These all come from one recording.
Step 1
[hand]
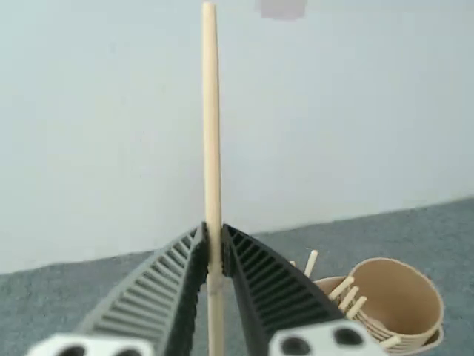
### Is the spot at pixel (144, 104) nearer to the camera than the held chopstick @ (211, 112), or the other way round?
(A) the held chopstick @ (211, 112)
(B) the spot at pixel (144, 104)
(A)

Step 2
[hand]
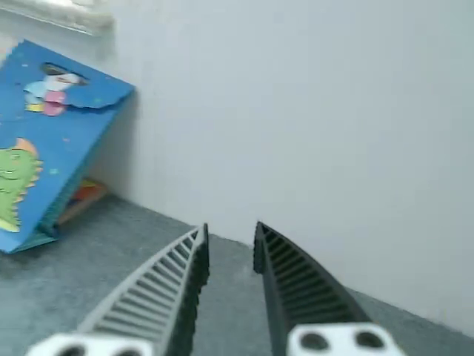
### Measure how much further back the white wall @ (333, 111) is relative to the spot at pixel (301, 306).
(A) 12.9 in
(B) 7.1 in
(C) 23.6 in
(A)

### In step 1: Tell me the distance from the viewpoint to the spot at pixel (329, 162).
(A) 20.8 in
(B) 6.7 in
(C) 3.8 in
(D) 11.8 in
(A)

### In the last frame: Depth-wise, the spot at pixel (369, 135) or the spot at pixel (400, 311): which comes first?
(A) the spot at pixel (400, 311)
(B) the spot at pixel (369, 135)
(B)

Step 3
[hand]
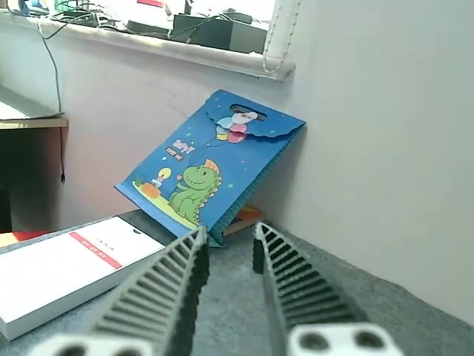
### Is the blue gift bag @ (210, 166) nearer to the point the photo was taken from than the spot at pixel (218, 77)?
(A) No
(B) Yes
(B)

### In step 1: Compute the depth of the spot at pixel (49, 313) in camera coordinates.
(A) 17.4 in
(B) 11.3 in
(A)

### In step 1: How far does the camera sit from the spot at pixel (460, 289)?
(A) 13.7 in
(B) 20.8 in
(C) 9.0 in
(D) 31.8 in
(B)

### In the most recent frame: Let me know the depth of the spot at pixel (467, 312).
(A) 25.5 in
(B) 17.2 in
(B)

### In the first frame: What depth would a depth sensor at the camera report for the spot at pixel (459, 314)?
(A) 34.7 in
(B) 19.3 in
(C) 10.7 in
(B)

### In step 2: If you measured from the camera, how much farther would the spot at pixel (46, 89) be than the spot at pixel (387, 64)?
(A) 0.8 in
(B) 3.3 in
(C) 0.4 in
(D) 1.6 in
(B)

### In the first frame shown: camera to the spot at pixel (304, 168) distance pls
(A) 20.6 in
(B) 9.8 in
(A)

